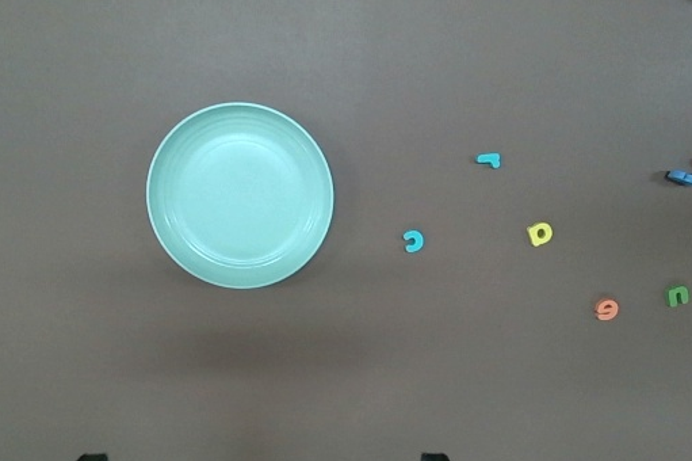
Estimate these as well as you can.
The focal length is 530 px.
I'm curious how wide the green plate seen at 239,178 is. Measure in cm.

19.6 centimeters.

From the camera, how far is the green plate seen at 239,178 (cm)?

57.1 centimeters.

